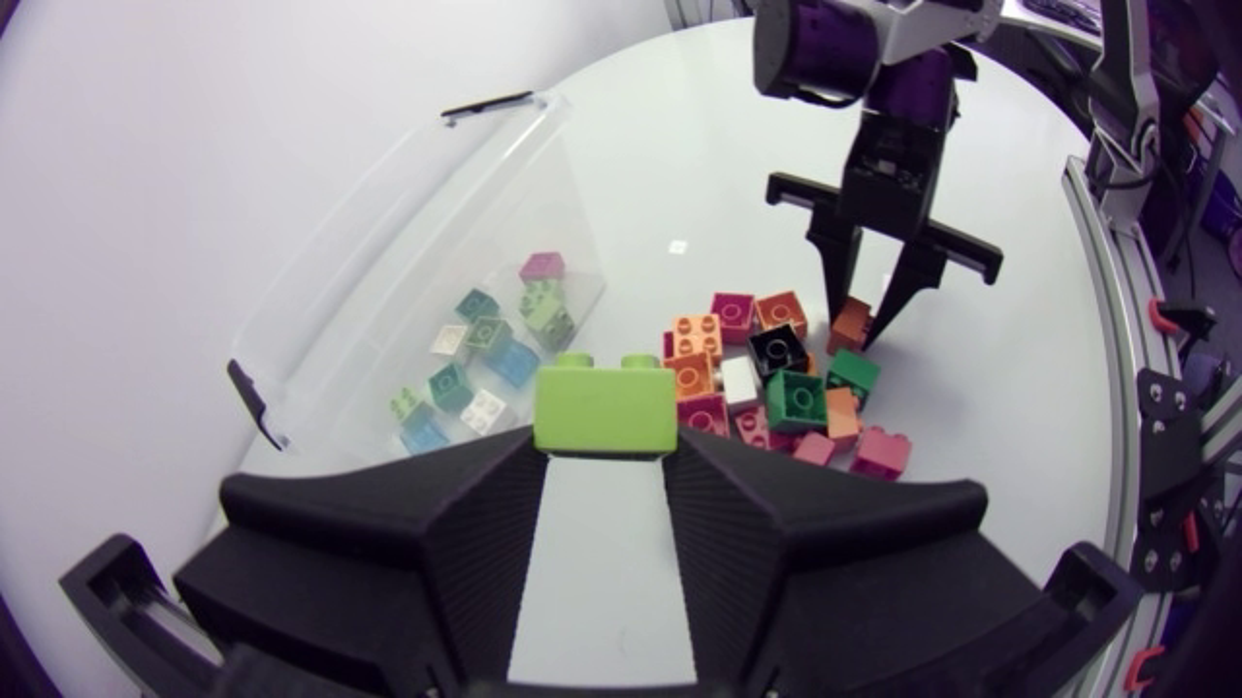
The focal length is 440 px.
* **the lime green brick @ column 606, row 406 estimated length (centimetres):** 3
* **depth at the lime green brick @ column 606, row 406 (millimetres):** 91
